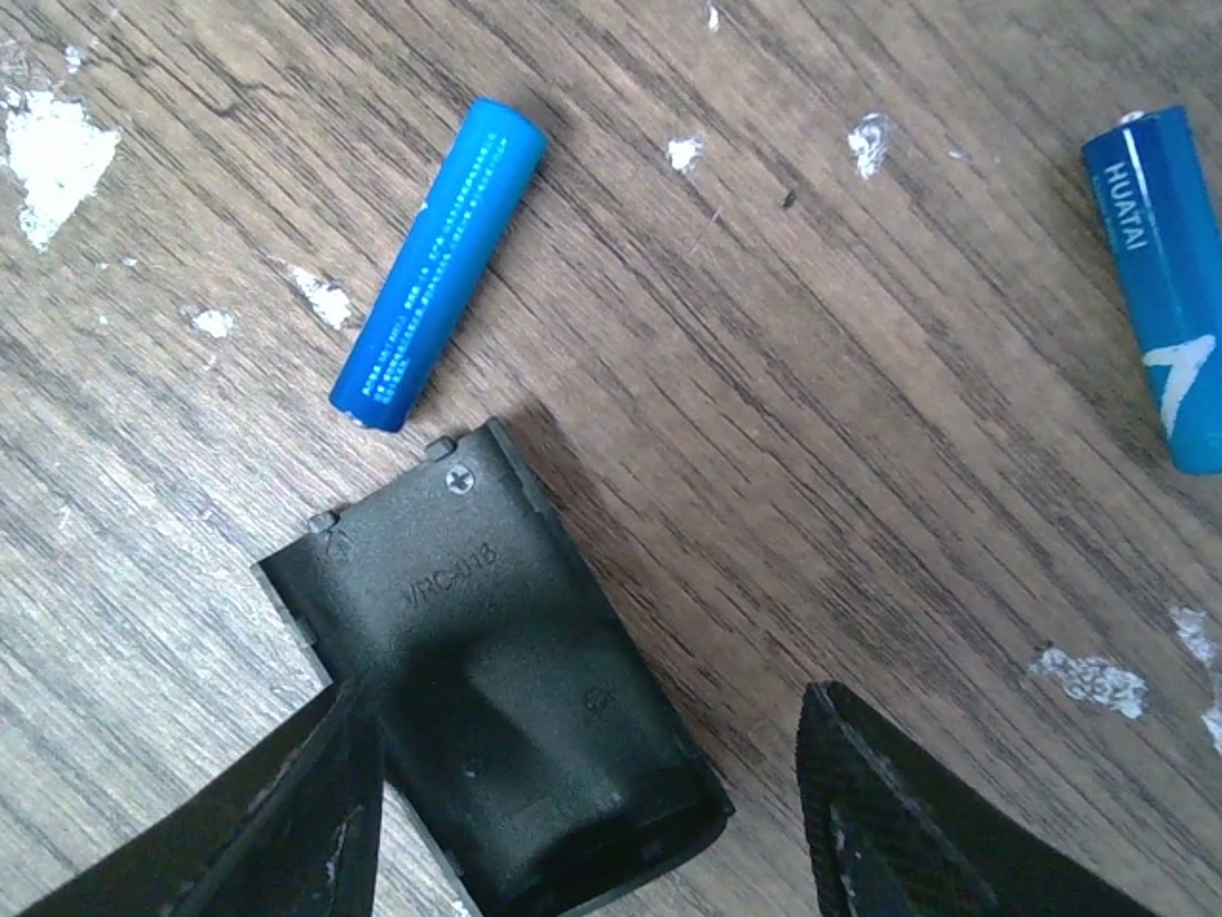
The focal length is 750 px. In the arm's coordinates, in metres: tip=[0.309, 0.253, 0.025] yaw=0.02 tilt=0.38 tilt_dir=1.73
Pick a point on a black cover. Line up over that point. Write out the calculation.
Black cover: at (487, 621)
Spot straight below the gripper: (622, 706)
Error right in the image ~ -0.019 m
Error up in the image ~ 0.011 m
Image right, in the arm's axes = (cos(yaw), sin(yaw)) = (cos(0.02), sin(0.02)) = (1.000, 0.020)
Image up, in the arm's axes = (-sin(yaw), cos(yaw)) = (-0.020, 1.000)
Move = error right * image right + error up * image up = -0.019 * (1.000, 0.020) + 0.011 * (-0.020, 1.000) = (-0.019, 0.011) m
Target = tip + move = (0.309, 0.253) + (-0.019, 0.011) = (0.290, 0.264) m
Distance to move = sqrt((-0.019)**2 + 0.011**2) = 0.022 m
Lined up to begin with (within 0.02 m)? 0.022 >= 0.02, so no
